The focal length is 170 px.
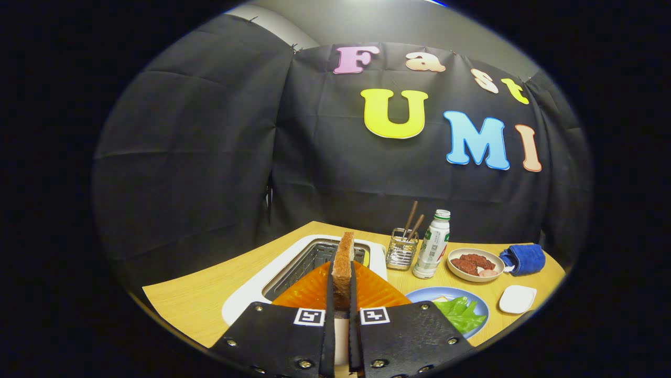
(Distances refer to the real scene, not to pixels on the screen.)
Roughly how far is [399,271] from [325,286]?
397 mm

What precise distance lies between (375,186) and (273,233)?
0.644m

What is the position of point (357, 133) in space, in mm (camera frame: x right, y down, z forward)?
(76, -321, 725)

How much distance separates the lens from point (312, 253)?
22.6 centimetres

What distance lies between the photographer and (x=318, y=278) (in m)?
0.108

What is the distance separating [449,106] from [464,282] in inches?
32.48

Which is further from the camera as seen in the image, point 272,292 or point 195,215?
point 195,215

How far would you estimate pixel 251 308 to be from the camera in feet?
0.191

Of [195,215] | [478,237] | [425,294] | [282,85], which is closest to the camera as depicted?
[425,294]

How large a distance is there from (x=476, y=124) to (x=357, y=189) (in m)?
0.702

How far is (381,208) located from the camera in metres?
0.725

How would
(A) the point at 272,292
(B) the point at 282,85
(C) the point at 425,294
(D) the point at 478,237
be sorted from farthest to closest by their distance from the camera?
(B) the point at 282,85 → (D) the point at 478,237 → (C) the point at 425,294 → (A) the point at 272,292

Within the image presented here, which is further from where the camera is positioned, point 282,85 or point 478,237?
point 282,85

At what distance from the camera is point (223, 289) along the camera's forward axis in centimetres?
26.3

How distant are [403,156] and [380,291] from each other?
69.1 centimetres

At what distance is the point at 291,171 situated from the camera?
2.761 feet

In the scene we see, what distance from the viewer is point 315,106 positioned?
0.761 meters

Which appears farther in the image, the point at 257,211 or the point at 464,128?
the point at 257,211

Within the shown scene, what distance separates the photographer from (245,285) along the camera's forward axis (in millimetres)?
121

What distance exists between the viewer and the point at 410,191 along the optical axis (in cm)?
68.4

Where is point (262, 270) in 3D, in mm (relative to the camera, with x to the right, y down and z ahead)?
(-80, 88, 148)

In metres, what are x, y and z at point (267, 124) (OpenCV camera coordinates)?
(-0.380, -0.425, 0.766)

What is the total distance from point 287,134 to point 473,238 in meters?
1.099
